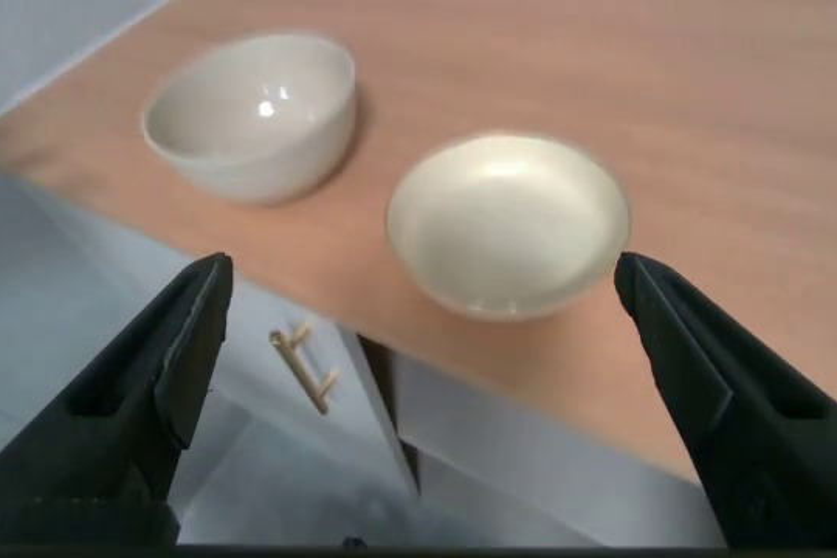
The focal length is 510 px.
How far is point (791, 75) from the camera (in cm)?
41.0
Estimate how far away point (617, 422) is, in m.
0.236
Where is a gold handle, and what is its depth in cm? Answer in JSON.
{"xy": [284, 343], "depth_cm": 40.4}
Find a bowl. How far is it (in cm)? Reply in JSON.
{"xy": [248, 117], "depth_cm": 41.8}
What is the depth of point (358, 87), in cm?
46.4
